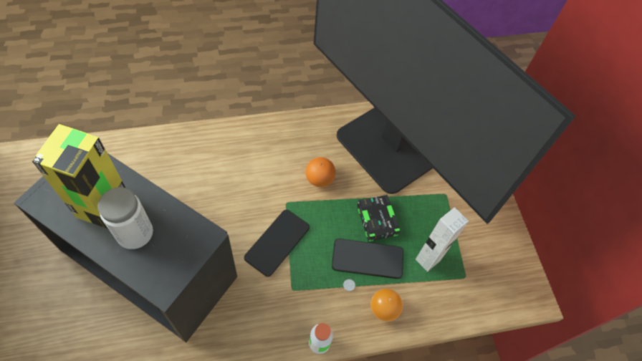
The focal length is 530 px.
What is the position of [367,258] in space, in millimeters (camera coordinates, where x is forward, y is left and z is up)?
(1151, -102, -169)

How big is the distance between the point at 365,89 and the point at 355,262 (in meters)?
0.401

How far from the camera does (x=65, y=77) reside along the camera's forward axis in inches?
88.40

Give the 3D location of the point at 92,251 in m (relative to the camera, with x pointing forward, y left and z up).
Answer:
(0.897, 0.388, -0.121)

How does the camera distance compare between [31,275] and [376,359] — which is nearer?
[31,275]

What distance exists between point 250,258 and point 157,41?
5.197ft

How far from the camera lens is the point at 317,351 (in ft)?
3.399

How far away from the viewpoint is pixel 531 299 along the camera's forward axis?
114.0 centimetres

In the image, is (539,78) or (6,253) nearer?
(6,253)

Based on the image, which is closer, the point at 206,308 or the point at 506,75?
the point at 506,75

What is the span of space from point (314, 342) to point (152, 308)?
0.339 m

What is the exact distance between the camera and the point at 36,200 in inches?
36.89

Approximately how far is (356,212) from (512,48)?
1680mm

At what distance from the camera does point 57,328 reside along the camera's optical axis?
104.6 centimetres

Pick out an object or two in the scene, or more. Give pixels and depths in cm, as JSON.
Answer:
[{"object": "jar", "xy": [125, 218], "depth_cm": 80.9}, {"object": "box", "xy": [78, 171], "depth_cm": 76.4}, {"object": "bottle", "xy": [320, 338], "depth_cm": 97.3}, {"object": "phone", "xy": [276, 243], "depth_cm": 115.4}]

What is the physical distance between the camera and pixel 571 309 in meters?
1.339

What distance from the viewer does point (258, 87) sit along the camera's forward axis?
7.506 feet

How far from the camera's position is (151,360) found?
3.372 ft
